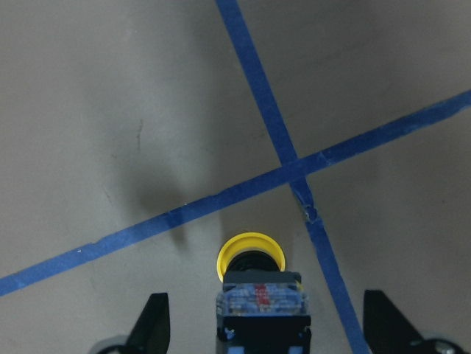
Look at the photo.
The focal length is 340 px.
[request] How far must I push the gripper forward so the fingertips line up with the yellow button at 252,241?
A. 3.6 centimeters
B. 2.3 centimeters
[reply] A
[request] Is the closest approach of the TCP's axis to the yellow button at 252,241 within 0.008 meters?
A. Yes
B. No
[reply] B
